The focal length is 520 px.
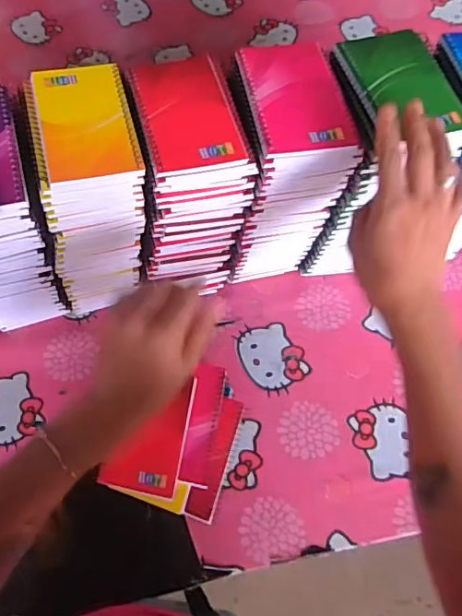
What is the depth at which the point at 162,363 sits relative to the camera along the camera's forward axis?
407 mm

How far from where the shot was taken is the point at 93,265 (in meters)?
0.551

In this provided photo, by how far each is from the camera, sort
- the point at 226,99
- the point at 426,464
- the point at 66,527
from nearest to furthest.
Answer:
the point at 426,464 → the point at 226,99 → the point at 66,527

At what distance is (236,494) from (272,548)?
0.062 m

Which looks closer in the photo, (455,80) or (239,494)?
(455,80)

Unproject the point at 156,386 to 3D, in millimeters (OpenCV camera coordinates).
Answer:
(-61, 62, 409)

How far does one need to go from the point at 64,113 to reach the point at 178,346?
0.228 meters

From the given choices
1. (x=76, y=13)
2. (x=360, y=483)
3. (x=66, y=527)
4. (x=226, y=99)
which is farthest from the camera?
(x=76, y=13)

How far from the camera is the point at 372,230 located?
0.435 meters

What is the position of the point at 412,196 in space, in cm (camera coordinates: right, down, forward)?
(13.5, -8.7, 43.0)

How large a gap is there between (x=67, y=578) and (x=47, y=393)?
0.195 meters

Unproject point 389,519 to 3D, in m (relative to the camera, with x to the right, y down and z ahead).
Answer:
(0.163, 0.227, 0.611)

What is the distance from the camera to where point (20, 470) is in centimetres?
37.6

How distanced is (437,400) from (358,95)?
27.7cm

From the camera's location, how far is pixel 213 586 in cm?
135.0

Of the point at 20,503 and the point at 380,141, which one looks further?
the point at 380,141

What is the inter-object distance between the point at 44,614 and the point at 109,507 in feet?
0.381

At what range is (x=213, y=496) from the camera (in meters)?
0.562

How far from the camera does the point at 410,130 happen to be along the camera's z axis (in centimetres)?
44.3

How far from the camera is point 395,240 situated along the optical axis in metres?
0.426

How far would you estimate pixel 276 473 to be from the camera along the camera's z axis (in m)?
0.604

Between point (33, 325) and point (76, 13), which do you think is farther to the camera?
point (76, 13)

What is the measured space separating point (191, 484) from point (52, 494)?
0.632 ft
